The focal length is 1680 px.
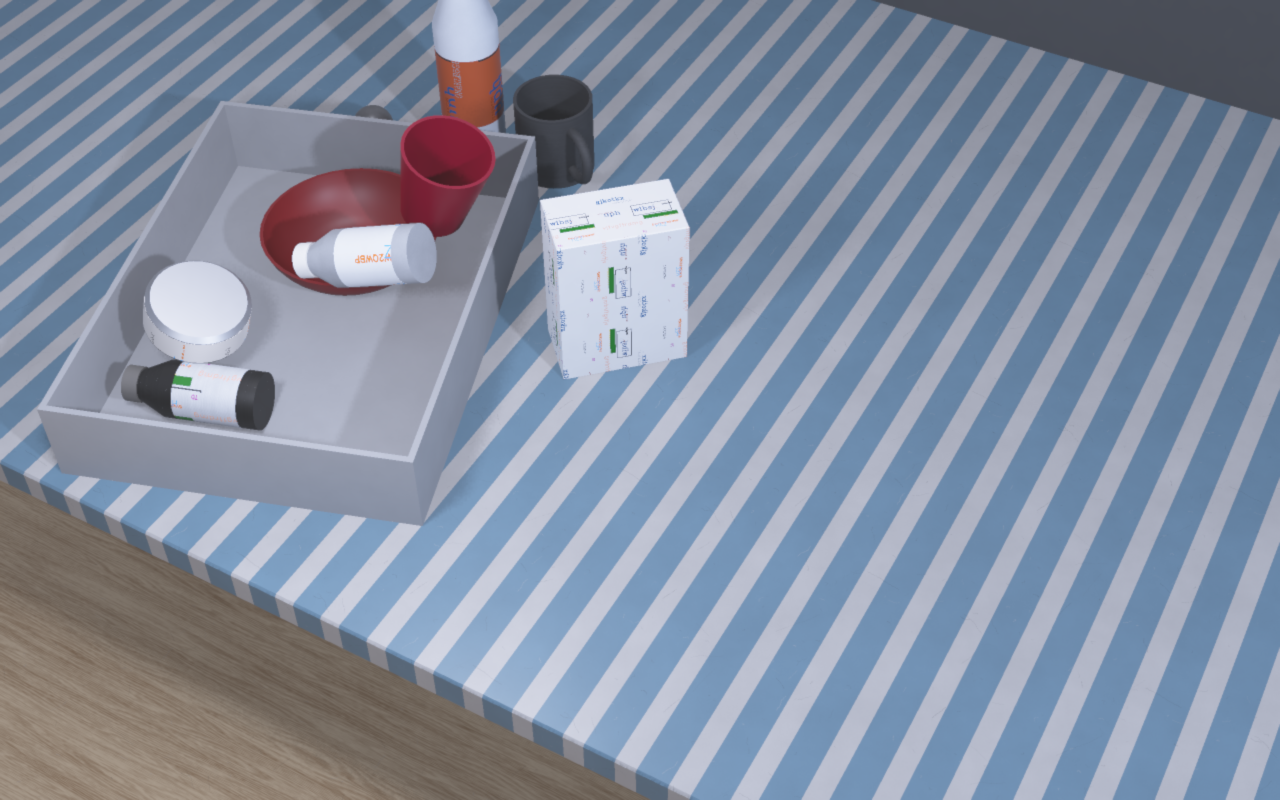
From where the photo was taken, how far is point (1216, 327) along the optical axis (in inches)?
57.35

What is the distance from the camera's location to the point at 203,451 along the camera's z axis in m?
1.292

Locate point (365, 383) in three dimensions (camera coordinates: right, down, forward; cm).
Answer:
(-23.1, -1.4, 141.1)

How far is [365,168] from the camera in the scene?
5.049ft

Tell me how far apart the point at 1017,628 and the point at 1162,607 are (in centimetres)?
11.2

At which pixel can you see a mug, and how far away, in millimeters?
(557, 138), 1547 millimeters

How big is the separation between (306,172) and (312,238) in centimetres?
10.4

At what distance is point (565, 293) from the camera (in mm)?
1346

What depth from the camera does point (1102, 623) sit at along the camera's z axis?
1.242 meters

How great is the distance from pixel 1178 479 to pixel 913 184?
0.406 meters

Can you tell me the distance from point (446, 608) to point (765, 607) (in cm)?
23.8

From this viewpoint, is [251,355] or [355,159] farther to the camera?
[355,159]

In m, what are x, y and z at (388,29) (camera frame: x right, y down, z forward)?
(-0.265, -0.391, 1.772)

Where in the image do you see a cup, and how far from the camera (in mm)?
(443, 163), 1479 mm

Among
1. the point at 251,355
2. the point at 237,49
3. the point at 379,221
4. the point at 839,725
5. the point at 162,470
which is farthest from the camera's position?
the point at 237,49

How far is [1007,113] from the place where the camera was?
166.7cm

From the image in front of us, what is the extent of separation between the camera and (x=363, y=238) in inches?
54.52

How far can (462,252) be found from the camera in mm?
1524
